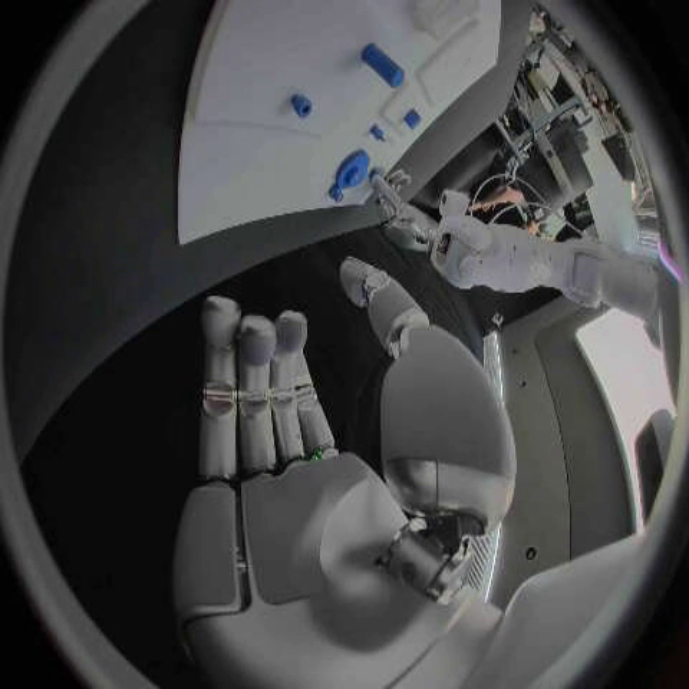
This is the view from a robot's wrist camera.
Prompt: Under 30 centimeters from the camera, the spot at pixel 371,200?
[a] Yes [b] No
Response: [b]

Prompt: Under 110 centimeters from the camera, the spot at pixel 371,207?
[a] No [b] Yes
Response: [b]

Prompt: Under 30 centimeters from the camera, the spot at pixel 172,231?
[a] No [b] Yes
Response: [b]

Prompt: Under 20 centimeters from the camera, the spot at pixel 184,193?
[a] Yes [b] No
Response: [a]

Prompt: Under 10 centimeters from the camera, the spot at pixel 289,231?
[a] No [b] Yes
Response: [a]

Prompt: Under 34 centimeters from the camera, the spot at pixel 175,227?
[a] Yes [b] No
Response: [a]

